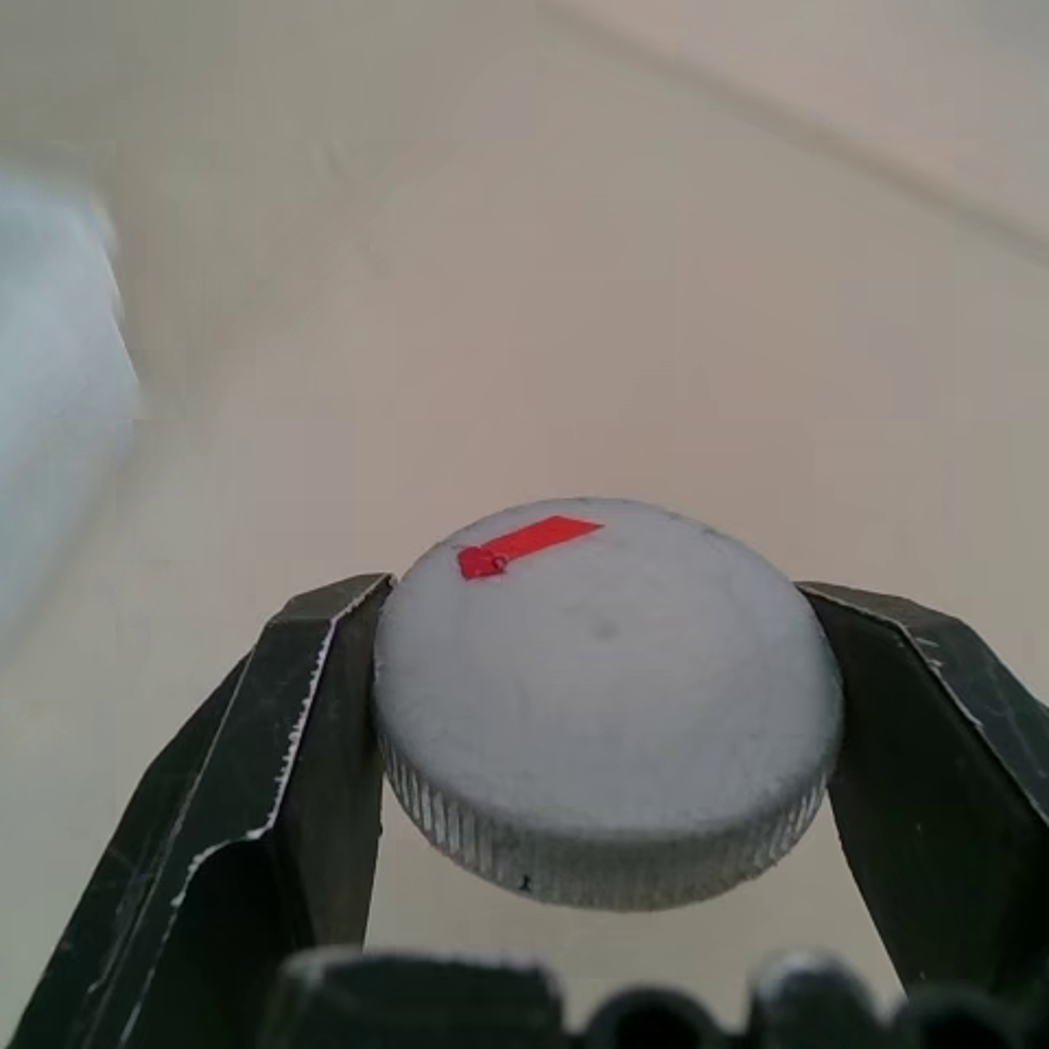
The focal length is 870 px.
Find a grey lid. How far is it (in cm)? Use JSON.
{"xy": [610, 709], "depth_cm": 7.8}
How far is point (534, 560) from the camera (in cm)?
9.5
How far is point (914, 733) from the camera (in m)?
0.072
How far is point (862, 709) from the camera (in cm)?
8.2
